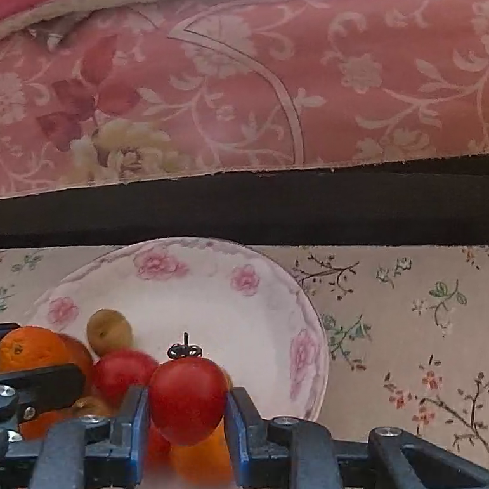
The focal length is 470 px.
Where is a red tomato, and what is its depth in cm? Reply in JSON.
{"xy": [120, 369], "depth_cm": 22.8}
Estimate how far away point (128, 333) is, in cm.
25.7
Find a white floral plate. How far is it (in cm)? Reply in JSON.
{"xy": [240, 306], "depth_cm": 25.7}
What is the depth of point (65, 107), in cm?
29.2
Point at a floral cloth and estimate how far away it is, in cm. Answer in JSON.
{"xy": [437, 338], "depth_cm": 21.8}
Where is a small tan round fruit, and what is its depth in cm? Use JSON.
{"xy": [109, 332], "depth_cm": 25.2}
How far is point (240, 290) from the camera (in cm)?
25.9
